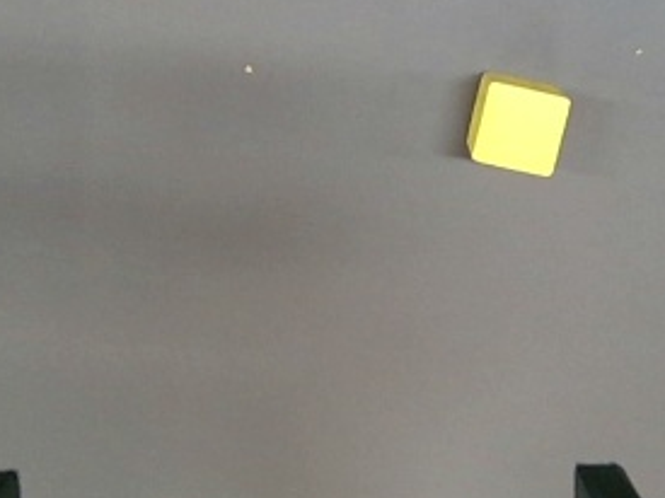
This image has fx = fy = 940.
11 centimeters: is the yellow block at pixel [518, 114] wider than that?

Nope

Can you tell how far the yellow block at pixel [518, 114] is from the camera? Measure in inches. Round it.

About 22 inches

